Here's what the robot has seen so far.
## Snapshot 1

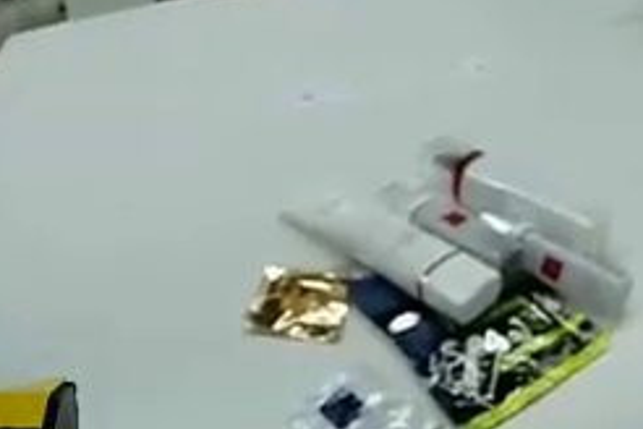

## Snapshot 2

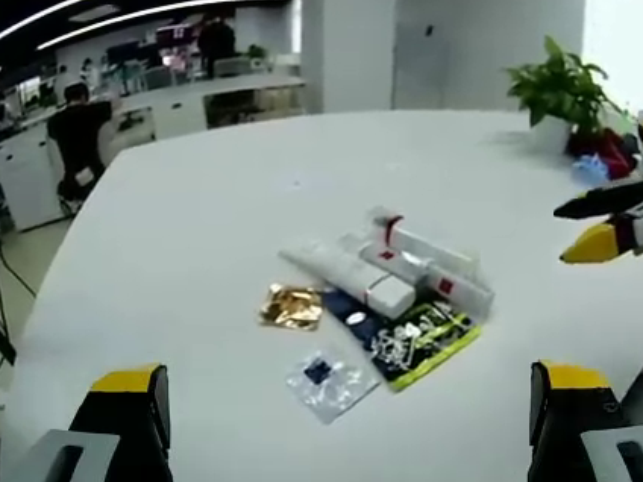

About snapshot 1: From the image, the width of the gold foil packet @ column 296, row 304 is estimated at 0.067 meters.
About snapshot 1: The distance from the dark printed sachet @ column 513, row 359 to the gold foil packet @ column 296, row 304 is 0.144 meters.
